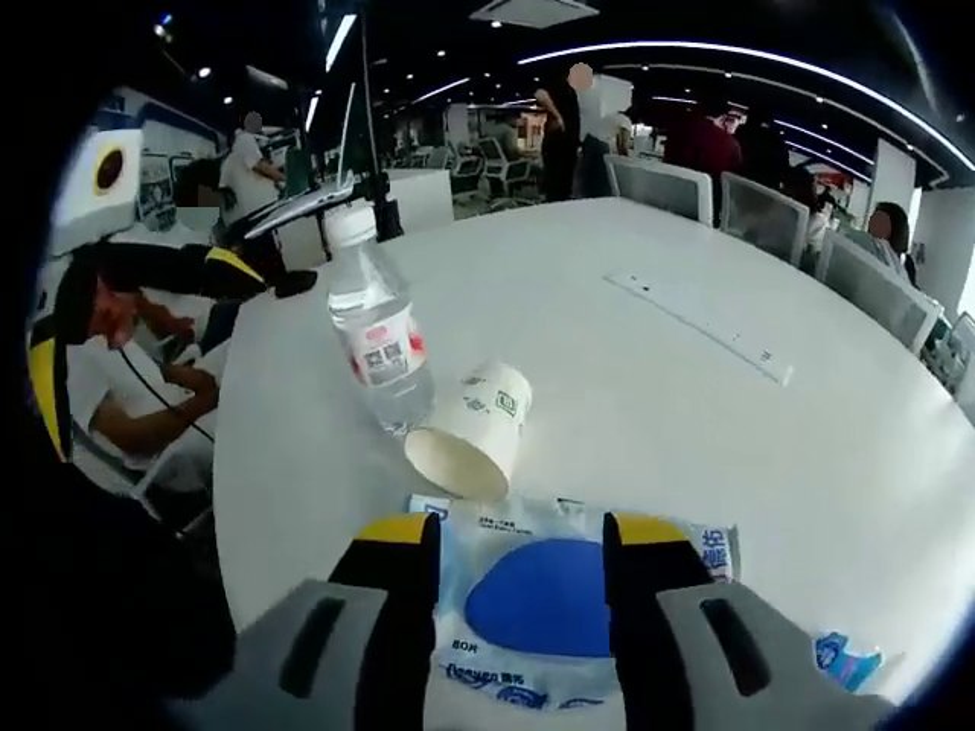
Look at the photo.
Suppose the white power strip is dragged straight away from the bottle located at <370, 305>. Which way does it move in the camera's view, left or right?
right
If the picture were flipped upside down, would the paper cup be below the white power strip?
no
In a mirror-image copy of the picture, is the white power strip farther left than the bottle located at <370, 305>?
yes
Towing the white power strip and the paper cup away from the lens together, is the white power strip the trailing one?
no
